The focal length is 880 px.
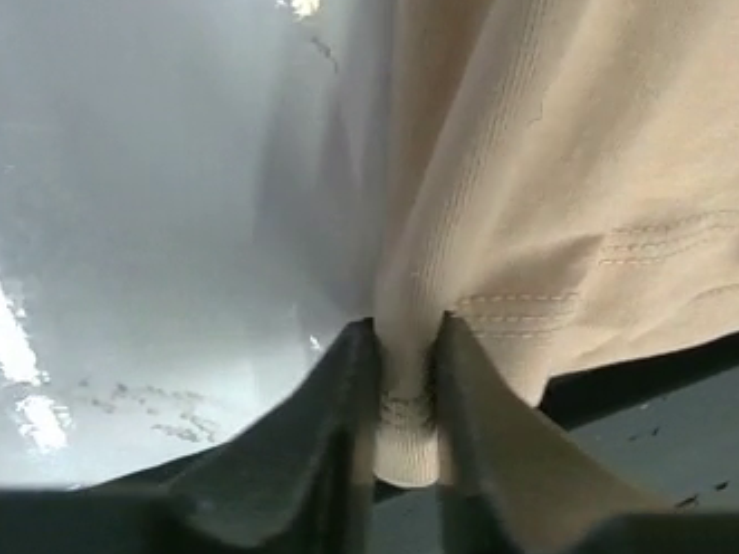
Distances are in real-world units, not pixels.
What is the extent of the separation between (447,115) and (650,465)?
0.521ft

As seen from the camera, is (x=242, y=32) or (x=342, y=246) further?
(x=342, y=246)

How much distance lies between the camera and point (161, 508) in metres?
0.039

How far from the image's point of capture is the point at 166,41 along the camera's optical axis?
0.104 meters

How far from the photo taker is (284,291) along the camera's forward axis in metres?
0.143

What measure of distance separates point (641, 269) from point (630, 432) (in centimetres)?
7.6

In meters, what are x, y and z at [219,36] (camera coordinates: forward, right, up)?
(0.106, -0.018, 0.029)

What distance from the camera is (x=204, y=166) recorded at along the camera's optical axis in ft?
0.391

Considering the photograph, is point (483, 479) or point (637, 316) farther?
point (637, 316)

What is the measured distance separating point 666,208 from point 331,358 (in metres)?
0.074

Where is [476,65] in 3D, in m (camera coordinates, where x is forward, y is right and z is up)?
(0.116, 0.015, 0.029)

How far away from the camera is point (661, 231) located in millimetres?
163

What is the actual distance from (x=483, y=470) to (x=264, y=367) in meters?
0.075

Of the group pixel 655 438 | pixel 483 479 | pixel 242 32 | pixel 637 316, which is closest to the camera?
pixel 483 479

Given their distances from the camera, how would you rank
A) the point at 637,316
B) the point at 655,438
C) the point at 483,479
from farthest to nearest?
1. the point at 655,438
2. the point at 637,316
3. the point at 483,479

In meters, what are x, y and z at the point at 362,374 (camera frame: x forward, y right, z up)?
(0.124, -0.001, -0.014)

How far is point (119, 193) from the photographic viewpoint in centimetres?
11.7

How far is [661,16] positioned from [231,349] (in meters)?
0.086

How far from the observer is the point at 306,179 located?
0.419ft

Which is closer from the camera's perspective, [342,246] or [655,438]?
[342,246]

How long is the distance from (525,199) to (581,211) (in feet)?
0.043

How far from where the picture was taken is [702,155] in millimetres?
153

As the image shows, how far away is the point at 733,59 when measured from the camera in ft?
0.454
